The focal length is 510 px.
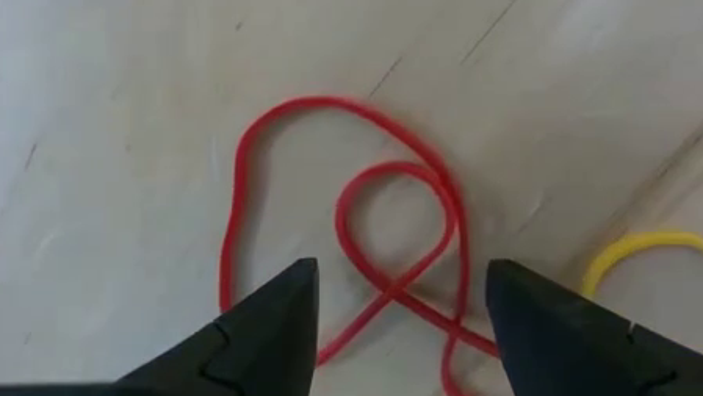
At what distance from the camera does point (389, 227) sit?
0.102 meters

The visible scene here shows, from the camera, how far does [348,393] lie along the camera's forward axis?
121 mm

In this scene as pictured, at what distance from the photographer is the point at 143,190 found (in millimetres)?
105

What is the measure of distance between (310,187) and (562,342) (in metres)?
0.053

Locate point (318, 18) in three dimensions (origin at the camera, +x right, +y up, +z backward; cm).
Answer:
(-0.6, 3.1, -8.7)

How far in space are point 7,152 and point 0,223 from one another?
0.018 m

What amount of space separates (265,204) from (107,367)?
0.064 meters

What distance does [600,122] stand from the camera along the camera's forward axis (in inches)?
3.50

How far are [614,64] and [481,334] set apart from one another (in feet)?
0.197

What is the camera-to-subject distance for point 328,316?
0.113 metres

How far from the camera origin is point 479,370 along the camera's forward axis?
4.49 inches

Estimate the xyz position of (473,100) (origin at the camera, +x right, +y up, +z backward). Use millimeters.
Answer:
(22, 17, -90)

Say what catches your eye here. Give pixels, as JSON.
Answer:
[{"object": "twisted red band", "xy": [357, 219]}]

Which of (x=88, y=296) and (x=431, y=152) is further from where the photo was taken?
(x=88, y=296)

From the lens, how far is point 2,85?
0.099m

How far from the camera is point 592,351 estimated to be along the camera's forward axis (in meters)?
0.068

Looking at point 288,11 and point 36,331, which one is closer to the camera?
point 288,11
